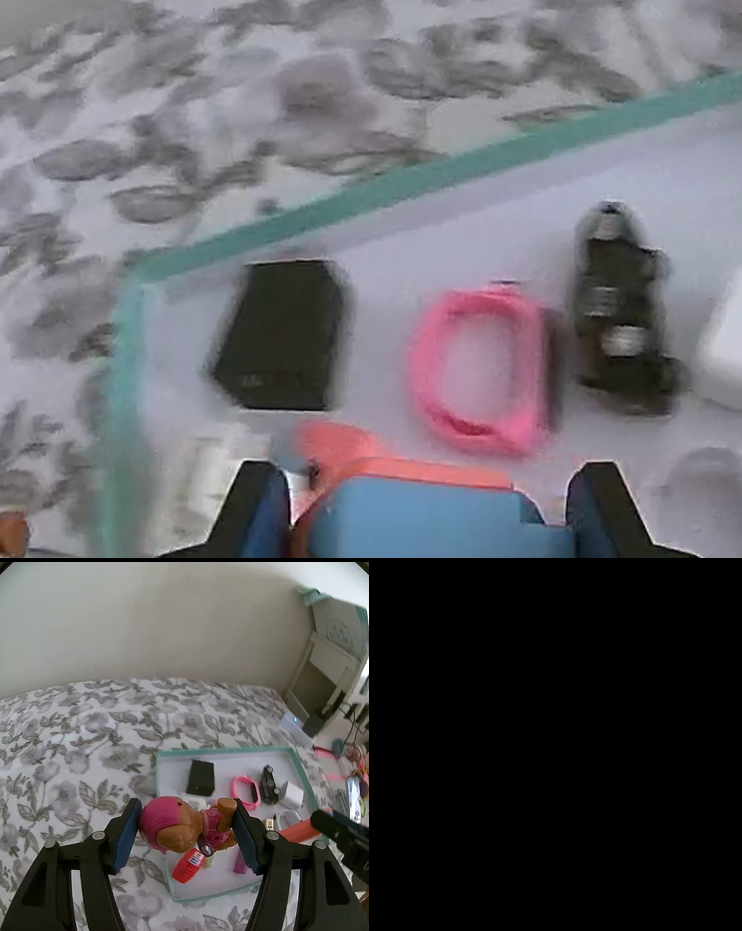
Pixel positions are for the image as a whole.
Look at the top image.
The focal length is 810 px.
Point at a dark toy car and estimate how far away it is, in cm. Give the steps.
Pixel: (622, 316)
Opposite edges: (612, 203), (631, 414)
Apparent span = sqrt((631 - 612)**2 + (414 - 203)**2) = 212 px
Physical span ~ 6.9 cm
Distance = focal length * physical span / apparent span = 810 * 6.9 / 212 = 26.4 cm
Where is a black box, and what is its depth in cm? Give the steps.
Pixel: (280, 356)
Opposite edges: (266, 411), (290, 258)
Apparent span = sqrt((290 - 266)**2 + (411 - 258)**2) = 155 px
Physical span ~ 5.9 cm
Distance = focal length * physical span / apparent span = 810 * 5.9 / 155 = 30.8 cm
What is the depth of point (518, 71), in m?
0.361
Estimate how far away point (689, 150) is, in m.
0.303
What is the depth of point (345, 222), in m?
0.324
